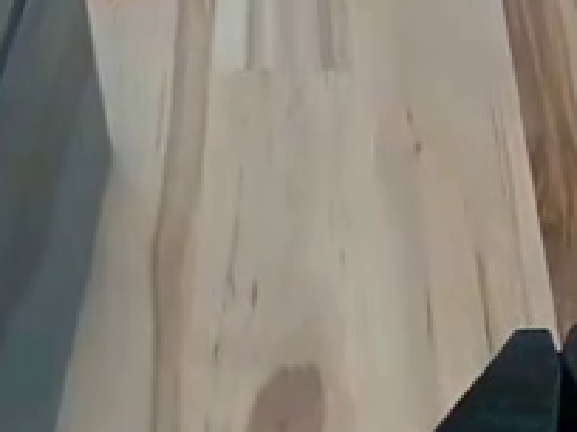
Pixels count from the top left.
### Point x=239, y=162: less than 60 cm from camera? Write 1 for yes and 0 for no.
1

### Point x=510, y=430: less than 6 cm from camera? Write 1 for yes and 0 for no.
0

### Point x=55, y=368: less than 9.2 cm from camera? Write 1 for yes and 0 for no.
0

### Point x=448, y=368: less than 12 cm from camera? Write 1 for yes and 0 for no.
0

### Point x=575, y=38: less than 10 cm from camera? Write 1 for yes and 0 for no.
0

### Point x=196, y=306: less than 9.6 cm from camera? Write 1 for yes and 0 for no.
0

